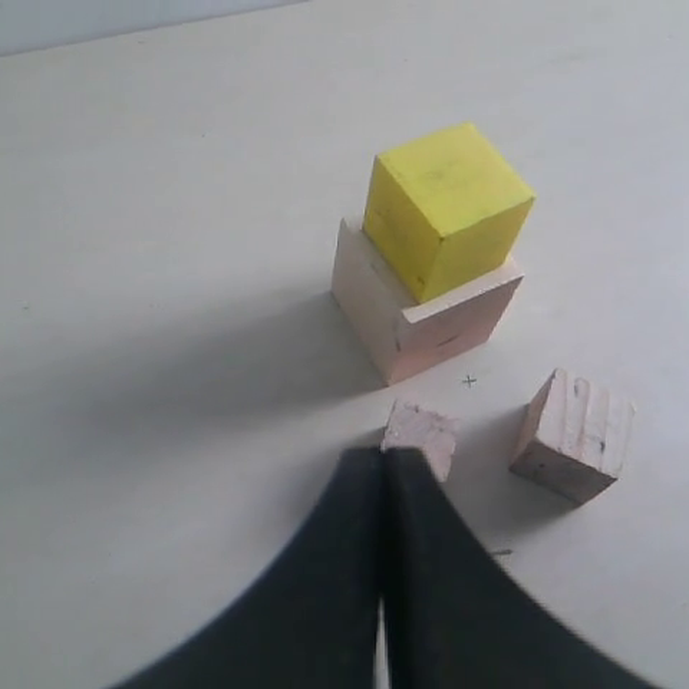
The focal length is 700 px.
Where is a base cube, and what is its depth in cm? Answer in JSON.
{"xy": [408, 336], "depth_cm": 39.1}
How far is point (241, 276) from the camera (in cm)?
47.2
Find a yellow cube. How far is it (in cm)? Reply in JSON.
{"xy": [447, 207], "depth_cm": 34.3}
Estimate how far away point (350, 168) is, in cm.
53.6
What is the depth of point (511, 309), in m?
0.49
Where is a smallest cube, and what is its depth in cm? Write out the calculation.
Pixel: (572, 448)
Endpoints: (549, 489), (600, 387)
Apparent size = sqrt((600 - 549)^2 + (489 - 387)^2) = 114 px
True size ≈ 6.6 cm
Distance = focal length * true size / apparent size = 700 * 6.6 / 114 = 40.5 cm
